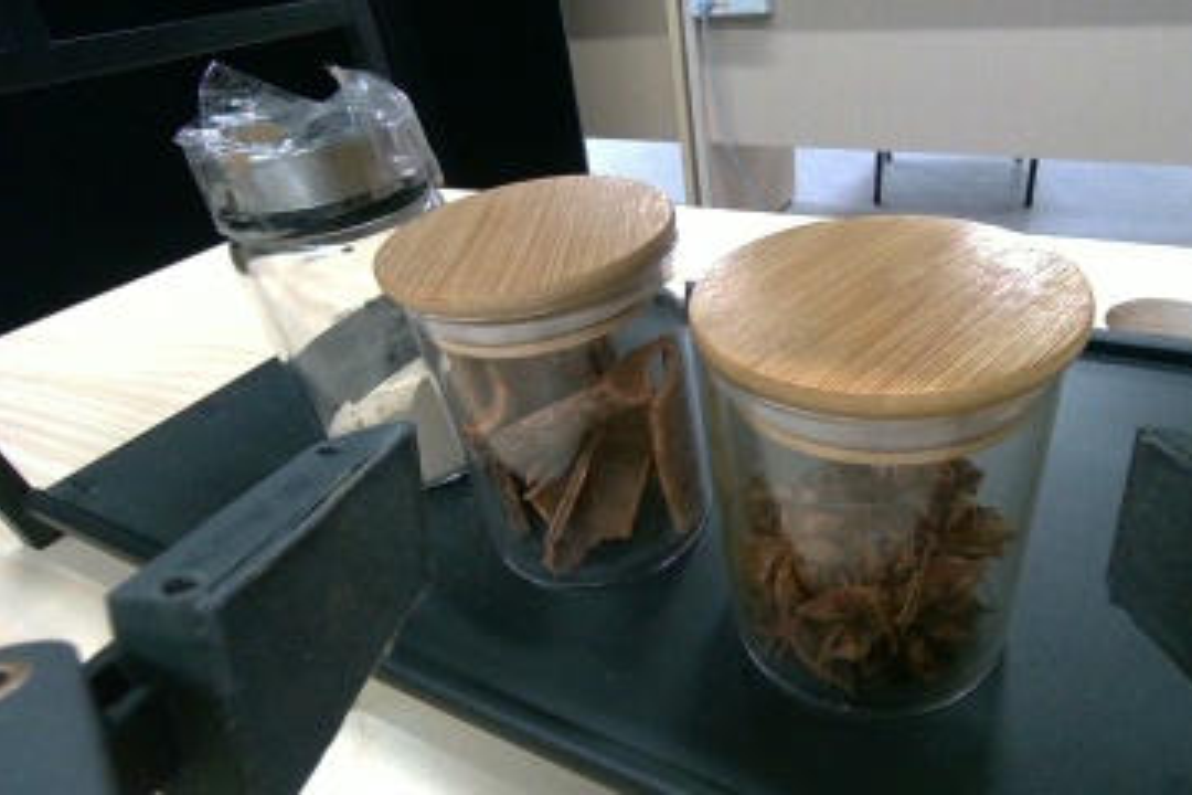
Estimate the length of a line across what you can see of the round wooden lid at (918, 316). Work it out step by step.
Real size: about 6.4 cm
Edge pixels: (690, 316), (1091, 316)
Size in the image = 1091 - 690 = 401 px
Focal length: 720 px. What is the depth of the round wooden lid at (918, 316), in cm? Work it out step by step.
Distance from the camera = focal length * real size / size in the image = 720 * 6.4 / 401 = 11.5 cm
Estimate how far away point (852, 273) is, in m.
0.132
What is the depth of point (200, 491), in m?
0.237
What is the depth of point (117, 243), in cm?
90.2
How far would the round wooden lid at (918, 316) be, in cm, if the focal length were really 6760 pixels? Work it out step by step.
Distance from the camera = focal length * real size / size in the image = 6760 * 6.4 / 401 = 107.9 cm
